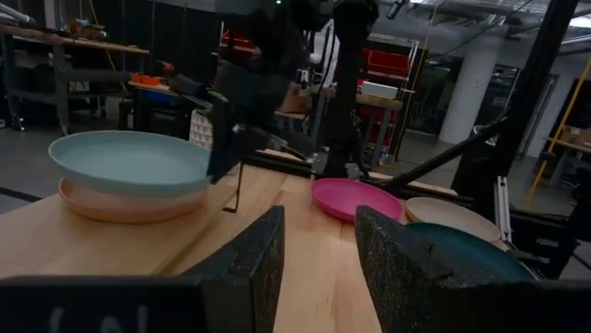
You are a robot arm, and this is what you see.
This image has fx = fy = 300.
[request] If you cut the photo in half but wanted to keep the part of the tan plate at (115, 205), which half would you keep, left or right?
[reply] Left
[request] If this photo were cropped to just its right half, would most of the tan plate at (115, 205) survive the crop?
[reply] No
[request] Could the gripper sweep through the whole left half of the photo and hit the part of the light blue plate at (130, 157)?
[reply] Yes
